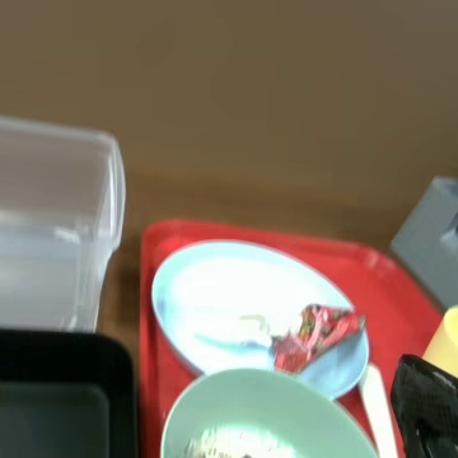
Do you need to move left to be aligned with the plate seen at [220, 305]?
(a) No
(b) Yes
Answer: a
Report fingertip-to-wrapper seen at [317, 333] range.
(a) 26.9 centimeters
(b) 53.1 centimeters
(c) 37.8 centimeters
Answer: a
Looking down the gripper's axis, how far ahead of the tips is the green bowl seen at [260, 407]?
(a) 54.6 centimeters
(b) 12.4 centimeters
(c) 114.4 centimeters
(d) 26.1 centimeters
Answer: b
If I want the fingers aimed exactly at the green bowl seen at [260, 407], how do I shift them without going forward?
(a) left: 4.4 centimeters, then down: 15.5 centimeters
(b) right: 4.4 centimeters, then up: 15.5 centimeters
(c) left: 4.4 centimeters, then up: 15.5 centimeters
(d) right: 4.4 centimeters, then down: 15.5 centimeters
Answer: d
What is the forward (approach-axis) distance from the jaw tips to the plate seen at [220, 305]?
(a) 4.8 centimeters
(b) 2.2 centimeters
(c) 10.4 centimeters
(d) 22.6 centimeters
Answer: d
